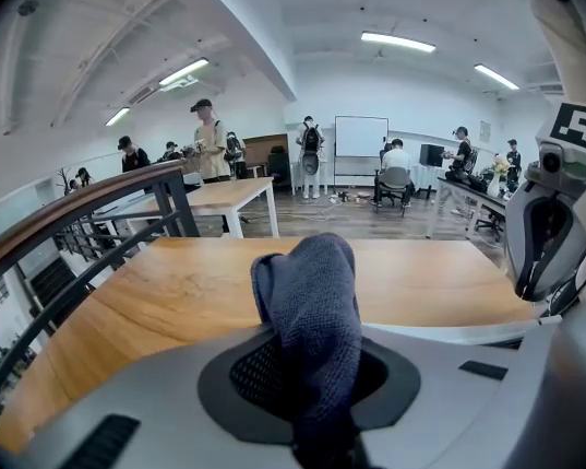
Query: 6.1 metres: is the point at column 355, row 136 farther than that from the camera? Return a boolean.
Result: false
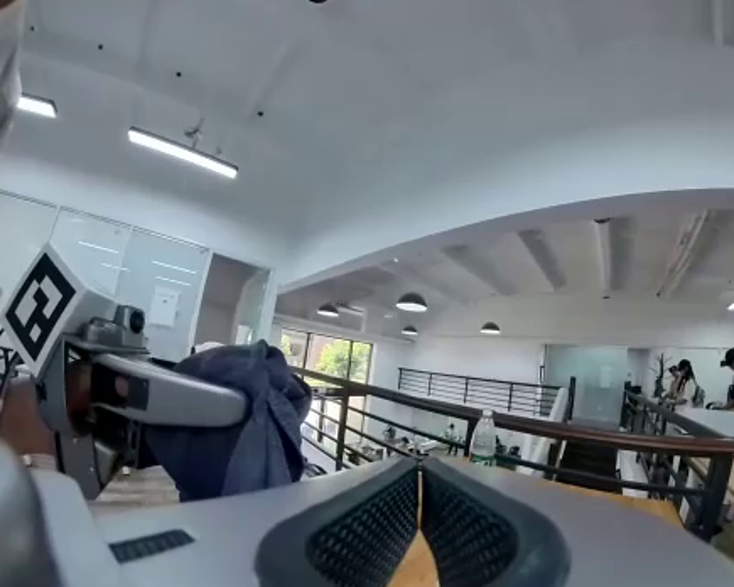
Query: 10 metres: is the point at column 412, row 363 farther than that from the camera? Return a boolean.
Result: false
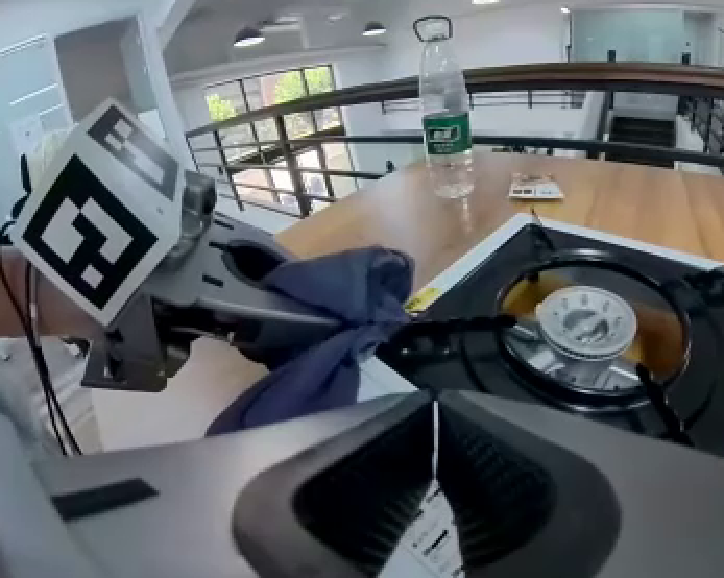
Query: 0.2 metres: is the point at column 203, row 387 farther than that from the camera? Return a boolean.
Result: true
